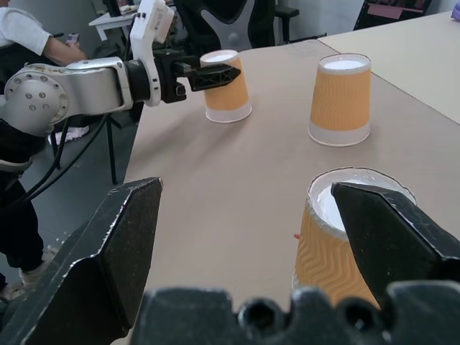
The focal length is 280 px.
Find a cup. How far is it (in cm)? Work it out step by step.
Location: (341, 106)
Opposite edges: (339, 146), (340, 54)
Apparent size = √((340 - 339)² + (146 - 54)²) = 92 px
Real size ≈ 10.3 cm
Depth = focal length · real size / apparent size = 280 · 10.3 / 92 = 31.3 cm
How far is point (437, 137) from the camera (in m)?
0.316
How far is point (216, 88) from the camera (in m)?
0.397
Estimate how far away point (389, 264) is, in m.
0.072
